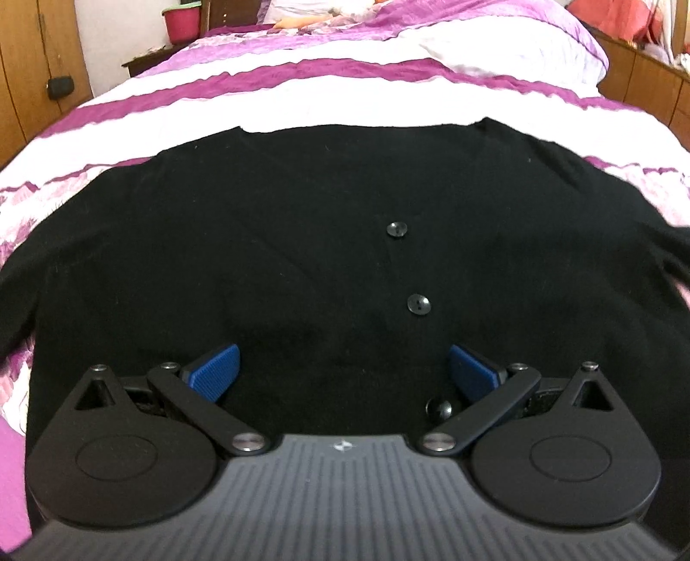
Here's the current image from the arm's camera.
Estimate the distance between the camera and the bed at (302, 99). Report lengths in cm.
Approximately 32.7 cm.
How far does the camera sit from the black cardigan at (302, 242) (cm)?
Approximately 16.3 cm.
What's the depth of point (321, 76) in this frame (cm)?
Approximately 39.7 cm.
